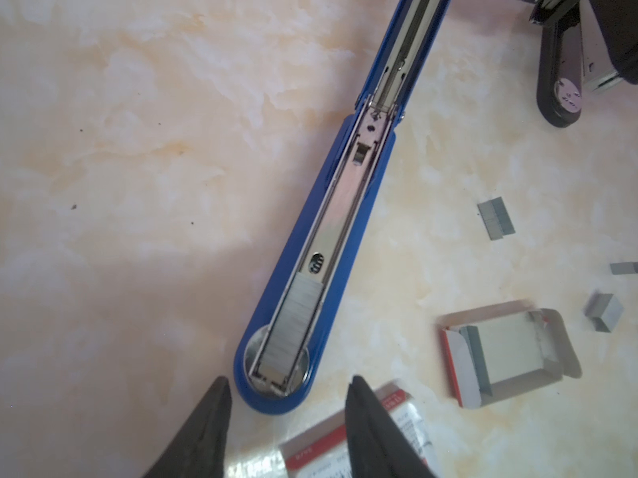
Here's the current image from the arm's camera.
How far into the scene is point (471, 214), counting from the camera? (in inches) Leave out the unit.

7.5

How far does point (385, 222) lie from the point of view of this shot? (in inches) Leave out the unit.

6.5

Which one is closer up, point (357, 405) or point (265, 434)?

point (357, 405)

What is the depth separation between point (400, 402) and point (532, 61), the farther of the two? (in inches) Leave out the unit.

4.4

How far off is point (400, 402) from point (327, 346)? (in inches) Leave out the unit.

1.7

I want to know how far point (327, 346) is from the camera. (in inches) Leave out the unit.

5.5

